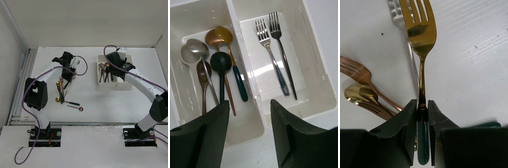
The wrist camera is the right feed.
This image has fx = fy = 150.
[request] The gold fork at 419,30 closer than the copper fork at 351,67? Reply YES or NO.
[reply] YES
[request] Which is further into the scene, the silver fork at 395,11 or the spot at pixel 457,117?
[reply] spot at pixel 457,117
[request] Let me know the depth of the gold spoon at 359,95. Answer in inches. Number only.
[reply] 8.1
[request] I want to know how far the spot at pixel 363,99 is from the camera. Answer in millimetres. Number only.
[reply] 211
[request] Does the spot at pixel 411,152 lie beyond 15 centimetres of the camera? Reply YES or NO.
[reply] NO
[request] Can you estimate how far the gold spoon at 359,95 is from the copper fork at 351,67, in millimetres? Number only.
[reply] 39
